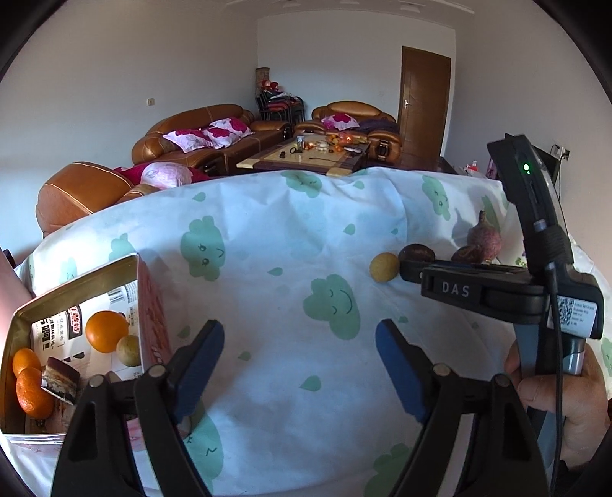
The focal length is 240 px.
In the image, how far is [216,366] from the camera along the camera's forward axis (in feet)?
0.469

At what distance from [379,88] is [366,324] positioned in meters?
4.290

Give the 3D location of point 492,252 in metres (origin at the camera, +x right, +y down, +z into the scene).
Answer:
(0.228, -0.010, 0.206)

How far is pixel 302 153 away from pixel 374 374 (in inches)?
69.21

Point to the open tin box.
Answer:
[80,288]

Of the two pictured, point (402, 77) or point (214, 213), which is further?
point (402, 77)

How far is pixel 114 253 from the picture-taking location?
0.188 metres

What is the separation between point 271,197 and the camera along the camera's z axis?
223 mm

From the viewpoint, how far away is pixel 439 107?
111.96 inches

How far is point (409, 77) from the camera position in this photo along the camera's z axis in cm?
269.8

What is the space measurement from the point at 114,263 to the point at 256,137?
111.74 inches

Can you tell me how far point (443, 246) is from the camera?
0.827 feet

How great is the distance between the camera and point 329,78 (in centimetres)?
309.0

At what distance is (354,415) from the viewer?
12.0 cm

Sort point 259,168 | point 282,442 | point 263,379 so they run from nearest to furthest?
point 282,442 → point 263,379 → point 259,168

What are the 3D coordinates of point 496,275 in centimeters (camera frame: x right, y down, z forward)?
(9.7, 0.7, 8.5)

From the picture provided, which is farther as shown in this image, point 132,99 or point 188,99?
point 188,99

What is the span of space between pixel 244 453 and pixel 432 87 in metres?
4.618
